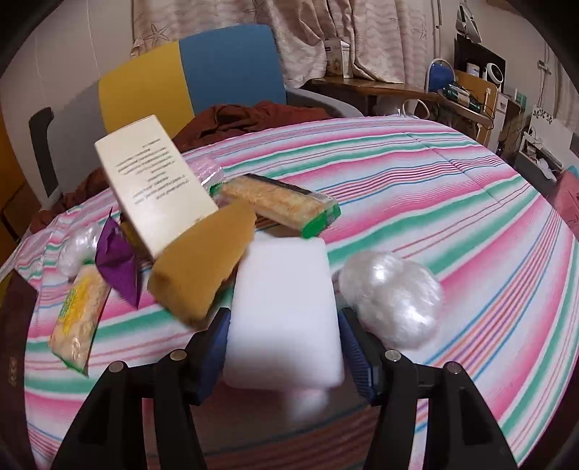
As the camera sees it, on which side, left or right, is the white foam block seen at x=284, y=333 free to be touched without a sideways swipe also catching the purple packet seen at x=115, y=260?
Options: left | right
right
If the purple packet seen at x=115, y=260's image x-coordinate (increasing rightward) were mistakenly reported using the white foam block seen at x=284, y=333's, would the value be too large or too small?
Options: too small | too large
too large
